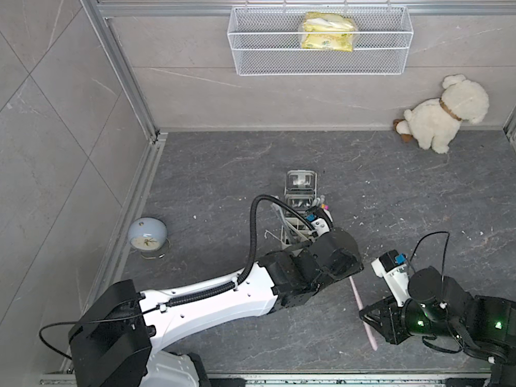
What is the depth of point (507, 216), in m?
1.035
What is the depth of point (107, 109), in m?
1.047
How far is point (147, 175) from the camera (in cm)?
115.1
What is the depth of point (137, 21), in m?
0.981
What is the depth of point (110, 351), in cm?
41.7
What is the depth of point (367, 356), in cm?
80.6
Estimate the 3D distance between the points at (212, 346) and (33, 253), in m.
0.415
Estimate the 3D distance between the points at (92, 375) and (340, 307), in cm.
55.4
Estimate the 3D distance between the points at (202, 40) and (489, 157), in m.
0.921
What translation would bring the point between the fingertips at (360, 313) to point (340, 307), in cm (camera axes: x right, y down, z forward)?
-2.9, 4.4, 14.6
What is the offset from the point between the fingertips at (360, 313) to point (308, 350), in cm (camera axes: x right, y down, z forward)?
-10.3, 11.5, 8.5
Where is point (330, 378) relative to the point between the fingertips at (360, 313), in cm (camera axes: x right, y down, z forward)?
-5.6, 16.0, 5.8
